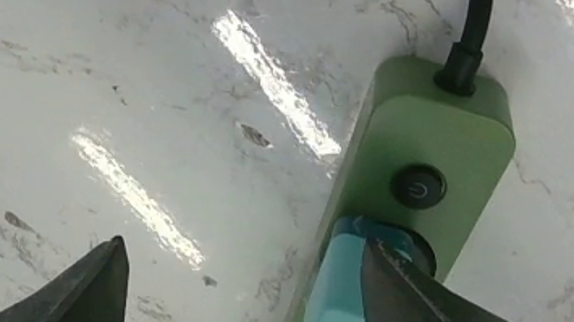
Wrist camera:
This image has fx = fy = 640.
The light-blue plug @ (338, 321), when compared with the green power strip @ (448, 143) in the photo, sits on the left.
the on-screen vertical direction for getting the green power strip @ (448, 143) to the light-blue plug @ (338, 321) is down
